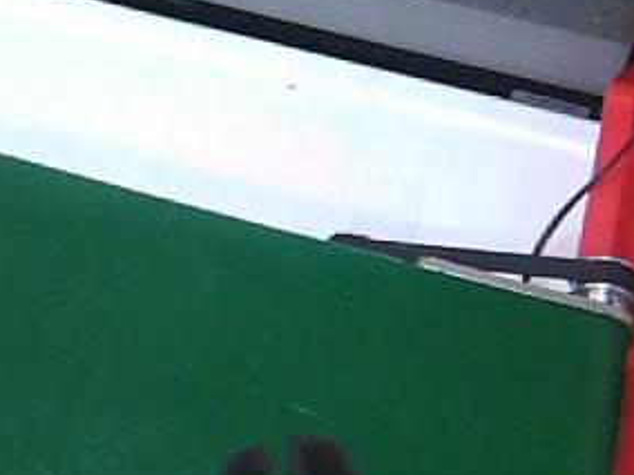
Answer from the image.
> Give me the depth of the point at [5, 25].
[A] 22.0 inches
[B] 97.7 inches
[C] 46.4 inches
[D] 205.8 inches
[A]
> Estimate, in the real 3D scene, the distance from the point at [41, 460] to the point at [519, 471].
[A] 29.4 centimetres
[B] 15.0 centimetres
[B]
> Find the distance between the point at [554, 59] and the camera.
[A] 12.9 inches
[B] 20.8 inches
[B]
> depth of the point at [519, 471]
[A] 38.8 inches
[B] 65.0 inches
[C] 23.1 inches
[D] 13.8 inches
[D]
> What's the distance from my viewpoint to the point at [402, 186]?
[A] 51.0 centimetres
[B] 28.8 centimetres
[A]
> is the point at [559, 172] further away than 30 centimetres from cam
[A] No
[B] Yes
[B]
